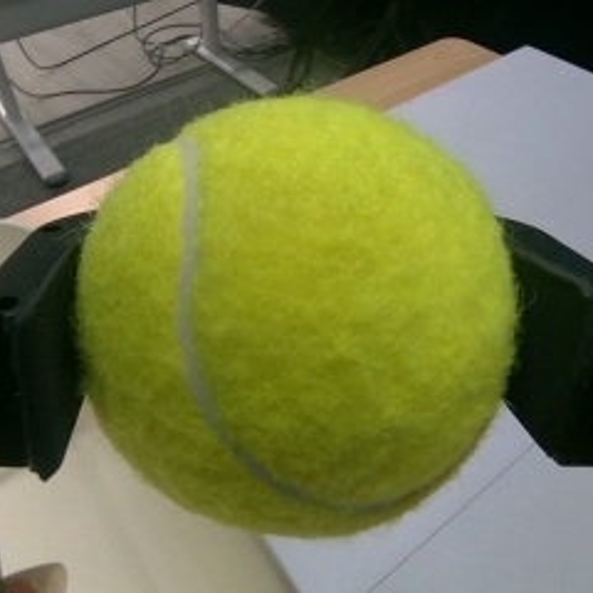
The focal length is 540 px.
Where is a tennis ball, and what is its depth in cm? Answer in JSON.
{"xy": [295, 290], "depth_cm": 5.1}
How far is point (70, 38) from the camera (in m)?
2.210
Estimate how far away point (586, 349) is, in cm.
7.7
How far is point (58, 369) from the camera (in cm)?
8.2
